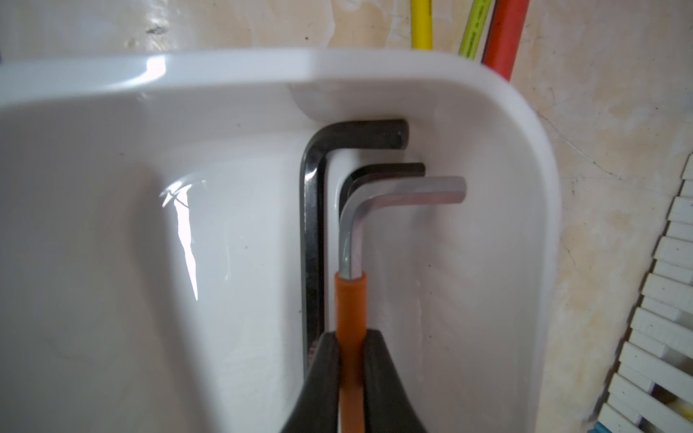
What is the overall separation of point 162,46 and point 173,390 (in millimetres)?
143

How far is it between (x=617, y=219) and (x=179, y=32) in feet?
1.00

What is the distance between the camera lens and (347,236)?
0.08m

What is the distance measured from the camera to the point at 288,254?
0.12m

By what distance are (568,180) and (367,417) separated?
195 millimetres

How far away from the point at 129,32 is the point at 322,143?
0.08 metres

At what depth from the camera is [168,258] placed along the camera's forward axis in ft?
0.35

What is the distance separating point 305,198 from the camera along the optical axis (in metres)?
0.11

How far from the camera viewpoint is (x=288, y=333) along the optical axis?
13.0 centimetres

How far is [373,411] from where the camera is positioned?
0.202ft

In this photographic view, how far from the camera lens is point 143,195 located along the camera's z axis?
9.8 cm

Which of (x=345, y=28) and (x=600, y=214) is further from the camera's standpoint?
(x=600, y=214)

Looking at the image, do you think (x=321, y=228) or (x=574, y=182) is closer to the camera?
(x=321, y=228)

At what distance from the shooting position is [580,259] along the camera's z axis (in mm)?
190

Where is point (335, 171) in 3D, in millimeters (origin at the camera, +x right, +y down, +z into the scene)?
(-5, -18, 113)

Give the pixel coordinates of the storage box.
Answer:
(524, 150)

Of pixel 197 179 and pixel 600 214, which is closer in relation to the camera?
pixel 197 179

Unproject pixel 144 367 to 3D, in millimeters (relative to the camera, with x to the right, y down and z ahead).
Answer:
(-88, 62, 105)
